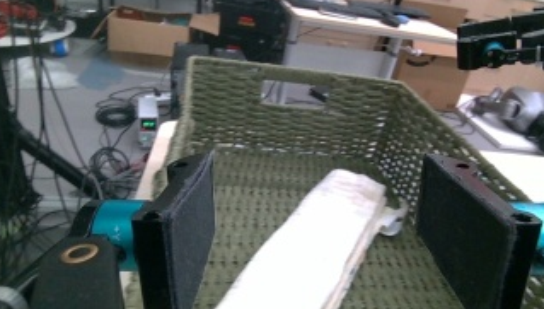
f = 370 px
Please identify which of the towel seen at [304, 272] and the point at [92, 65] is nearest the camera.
the towel seen at [304, 272]
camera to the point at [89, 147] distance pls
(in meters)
approx. 1.649 meters
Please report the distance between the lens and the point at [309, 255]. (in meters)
approx. 0.306 meters
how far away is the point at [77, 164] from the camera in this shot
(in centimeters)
approx. 153.5 centimeters
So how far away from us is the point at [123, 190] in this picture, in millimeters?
approx. 1374 millimeters
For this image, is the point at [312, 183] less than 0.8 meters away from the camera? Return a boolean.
true
